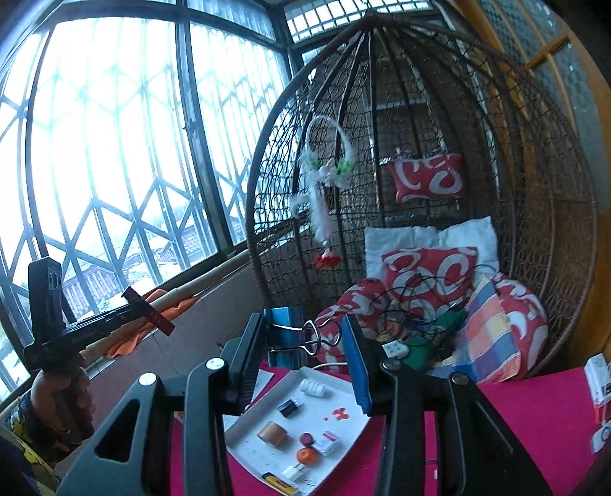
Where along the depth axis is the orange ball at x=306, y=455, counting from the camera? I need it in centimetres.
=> Estimated at 34.4 cm.
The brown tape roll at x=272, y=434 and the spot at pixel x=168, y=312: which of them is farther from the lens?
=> The spot at pixel x=168, y=312, I'd say.
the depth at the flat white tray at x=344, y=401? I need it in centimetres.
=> 48.4 cm.
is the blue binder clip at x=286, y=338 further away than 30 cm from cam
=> No.
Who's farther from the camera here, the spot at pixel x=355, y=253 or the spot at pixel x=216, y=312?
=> The spot at pixel x=355, y=253, by depth.
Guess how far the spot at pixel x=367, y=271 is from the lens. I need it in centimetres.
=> The camera is 93.3 cm from the spot at pixel x=367, y=271.
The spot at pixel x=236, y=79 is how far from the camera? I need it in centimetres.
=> Depth: 98.7 cm.
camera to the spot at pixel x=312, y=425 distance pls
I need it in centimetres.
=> Estimated at 43.7 cm.
